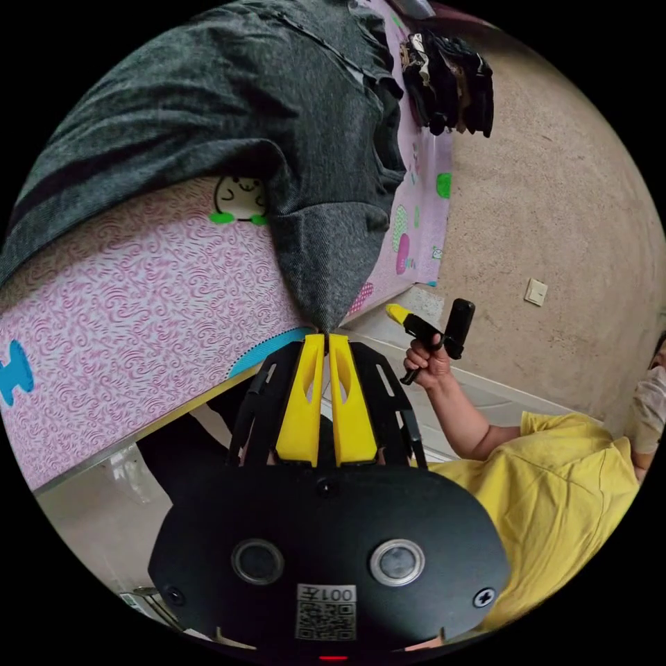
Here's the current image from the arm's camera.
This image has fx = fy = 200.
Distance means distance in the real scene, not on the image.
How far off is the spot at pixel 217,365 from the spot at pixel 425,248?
92.9 cm
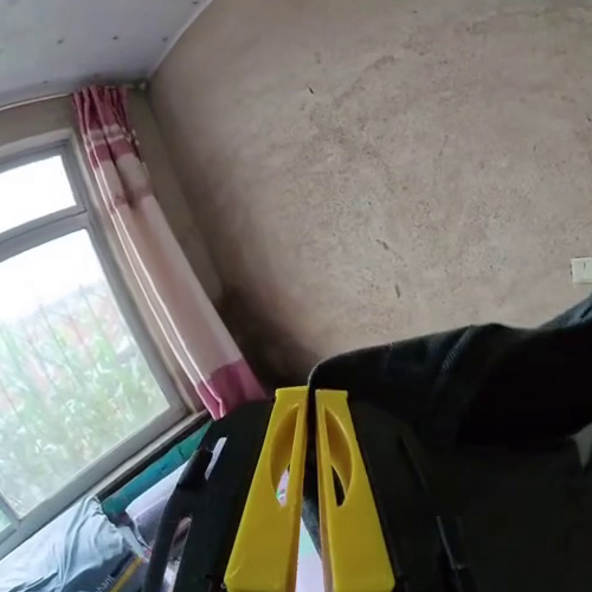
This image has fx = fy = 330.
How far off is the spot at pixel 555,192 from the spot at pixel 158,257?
159.5 cm
